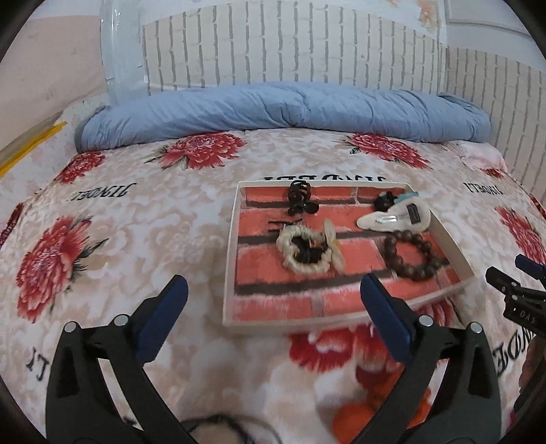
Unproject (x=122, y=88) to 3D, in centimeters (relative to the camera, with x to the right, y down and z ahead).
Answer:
(-86.9, -74.3, 81.4)

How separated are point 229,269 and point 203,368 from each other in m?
0.11

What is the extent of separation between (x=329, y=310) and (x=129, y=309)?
0.23 meters

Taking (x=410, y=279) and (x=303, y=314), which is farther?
(x=410, y=279)

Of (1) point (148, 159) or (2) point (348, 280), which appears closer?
(2) point (348, 280)

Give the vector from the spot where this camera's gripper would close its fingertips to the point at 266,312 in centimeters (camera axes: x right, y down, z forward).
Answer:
(-0.7, 6.5, 7.6)

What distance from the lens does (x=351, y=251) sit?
27.2 centimetres

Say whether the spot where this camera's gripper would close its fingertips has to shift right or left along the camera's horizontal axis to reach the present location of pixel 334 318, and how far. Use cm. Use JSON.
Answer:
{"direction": "right", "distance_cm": 5.5}

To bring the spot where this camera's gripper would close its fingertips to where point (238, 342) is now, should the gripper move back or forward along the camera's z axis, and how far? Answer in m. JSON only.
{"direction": "forward", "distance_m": 0.052}

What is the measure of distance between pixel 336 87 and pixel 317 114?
241mm

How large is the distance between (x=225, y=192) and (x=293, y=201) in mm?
136

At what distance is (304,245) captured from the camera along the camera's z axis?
24.7 cm

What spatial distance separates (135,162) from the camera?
532 mm

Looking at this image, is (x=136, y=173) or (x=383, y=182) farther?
(x=136, y=173)

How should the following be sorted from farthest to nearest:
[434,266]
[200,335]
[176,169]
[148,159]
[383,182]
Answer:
[148,159] > [176,169] > [383,182] > [434,266] > [200,335]

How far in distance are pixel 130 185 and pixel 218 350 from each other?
43.2cm

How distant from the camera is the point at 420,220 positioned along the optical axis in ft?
0.89

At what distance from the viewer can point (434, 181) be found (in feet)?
1.39

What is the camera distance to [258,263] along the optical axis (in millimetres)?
257

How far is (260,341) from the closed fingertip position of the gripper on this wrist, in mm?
105

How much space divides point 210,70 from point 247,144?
2.200 feet

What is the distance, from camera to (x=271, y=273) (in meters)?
0.24

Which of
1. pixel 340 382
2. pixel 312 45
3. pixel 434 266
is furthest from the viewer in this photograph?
pixel 312 45

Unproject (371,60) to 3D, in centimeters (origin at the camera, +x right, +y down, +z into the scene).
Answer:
(54.7, -86.8, 82.7)

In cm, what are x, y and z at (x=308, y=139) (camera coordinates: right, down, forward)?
(10.8, -23.6, 60.5)

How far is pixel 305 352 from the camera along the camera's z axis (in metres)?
0.17

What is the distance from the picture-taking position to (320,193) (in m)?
0.37
